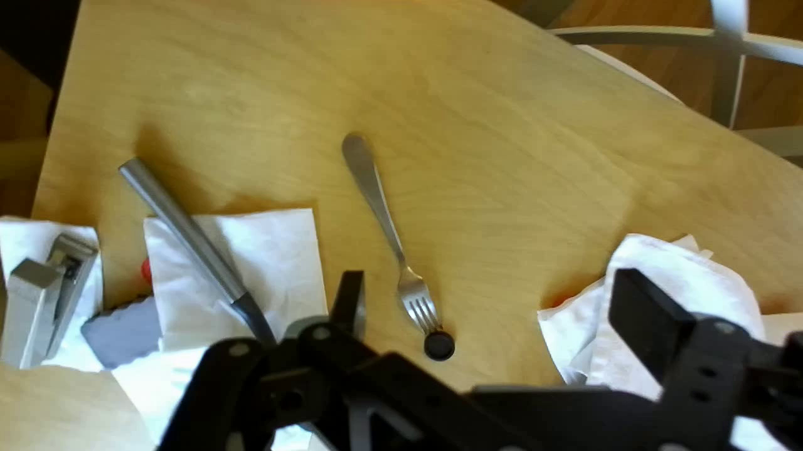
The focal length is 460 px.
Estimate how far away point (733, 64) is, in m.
0.451
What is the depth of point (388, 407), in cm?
8.5
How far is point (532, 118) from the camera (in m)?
0.393
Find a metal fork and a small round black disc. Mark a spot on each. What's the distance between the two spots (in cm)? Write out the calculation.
Metal fork: at (414, 292), depth ≈ 42.9 cm
Small round black disc: at (439, 342), depth ≈ 46.1 cm
Offset in the image plane ≈ 6.0 cm
Depth offset = 46.1 - 42.9 = 3.2 cm
Straight-line distance = √(offset in the image plane² + depth offset²) = √(6.0² + 3.2²) = 6.8 cm
